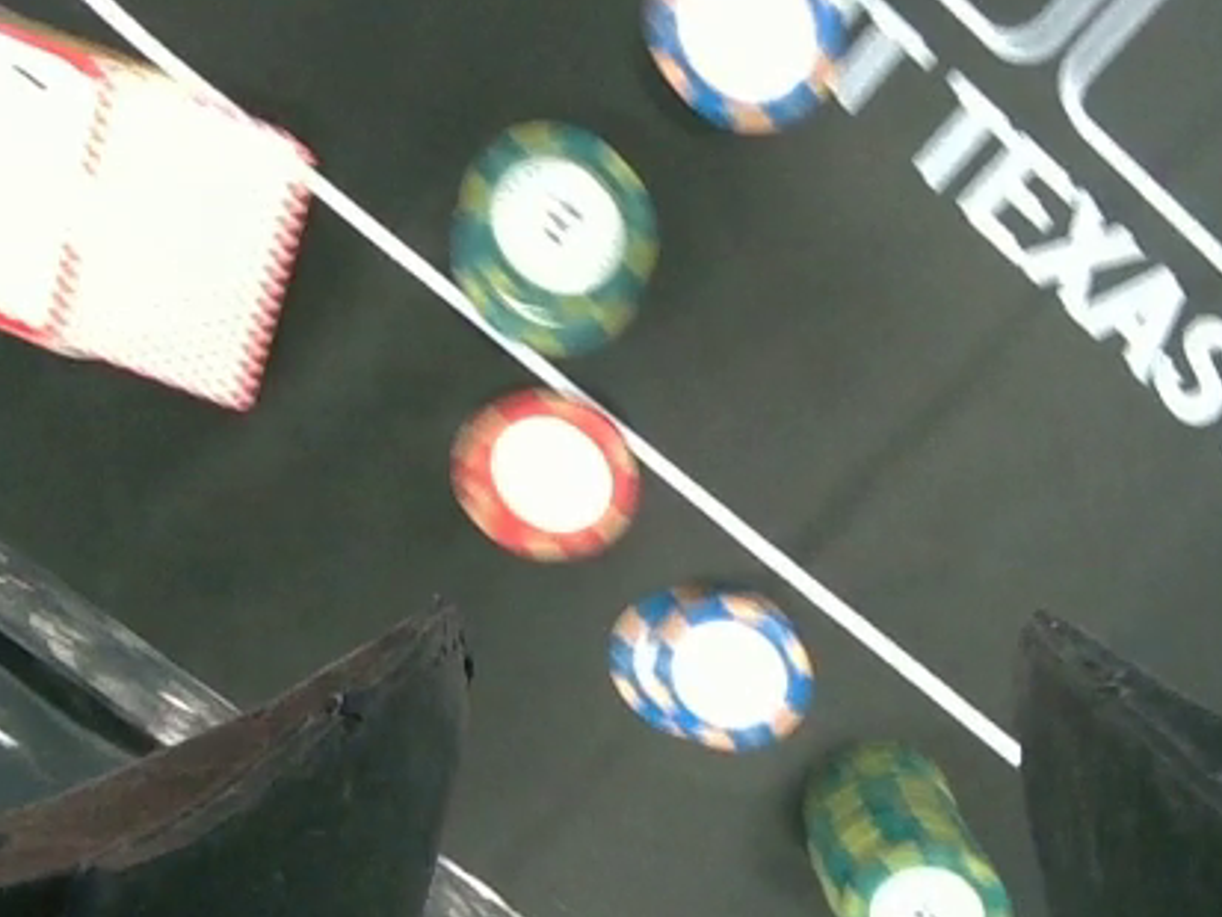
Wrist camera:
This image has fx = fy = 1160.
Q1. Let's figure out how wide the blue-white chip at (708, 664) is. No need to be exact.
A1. around 5 centimeters

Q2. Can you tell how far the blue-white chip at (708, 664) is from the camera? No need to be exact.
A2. around 29 centimeters

